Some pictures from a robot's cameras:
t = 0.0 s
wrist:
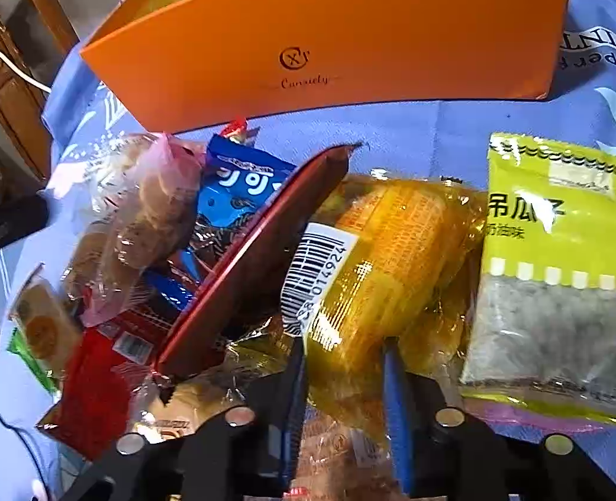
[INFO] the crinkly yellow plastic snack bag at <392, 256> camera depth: 11.5 cm
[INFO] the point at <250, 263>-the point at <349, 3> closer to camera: the point at <250, 263>
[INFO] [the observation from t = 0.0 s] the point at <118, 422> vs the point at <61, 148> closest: the point at <118, 422>
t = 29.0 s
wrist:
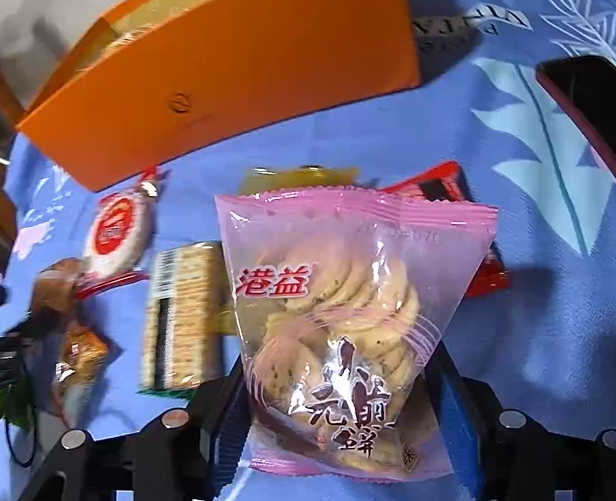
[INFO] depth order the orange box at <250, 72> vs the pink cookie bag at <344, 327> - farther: the orange box
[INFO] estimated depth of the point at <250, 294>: 9.9 cm
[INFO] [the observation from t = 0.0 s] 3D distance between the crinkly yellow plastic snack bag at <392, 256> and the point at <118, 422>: 16.9 cm
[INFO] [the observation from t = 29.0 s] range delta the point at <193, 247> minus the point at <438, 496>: 9.5 cm
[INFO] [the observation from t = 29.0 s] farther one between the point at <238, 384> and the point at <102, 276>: the point at <102, 276>
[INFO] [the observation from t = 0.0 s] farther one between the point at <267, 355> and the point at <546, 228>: the point at <267, 355>
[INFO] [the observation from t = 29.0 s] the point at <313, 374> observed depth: 9.1 cm
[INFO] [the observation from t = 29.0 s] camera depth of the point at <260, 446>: 9.8 cm
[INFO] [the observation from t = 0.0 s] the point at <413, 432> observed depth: 7.1 cm
